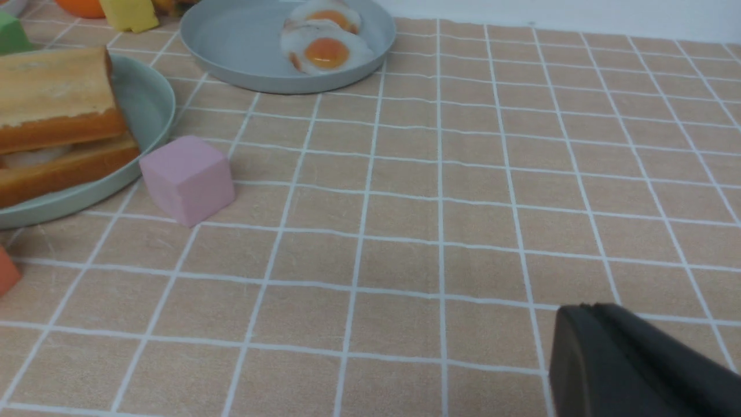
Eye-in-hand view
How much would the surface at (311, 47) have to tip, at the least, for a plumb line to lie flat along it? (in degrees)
78
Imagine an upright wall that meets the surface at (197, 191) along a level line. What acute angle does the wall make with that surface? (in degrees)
1
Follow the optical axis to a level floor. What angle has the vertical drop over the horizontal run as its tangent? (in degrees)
43
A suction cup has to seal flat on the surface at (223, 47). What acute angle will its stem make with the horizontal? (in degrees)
87
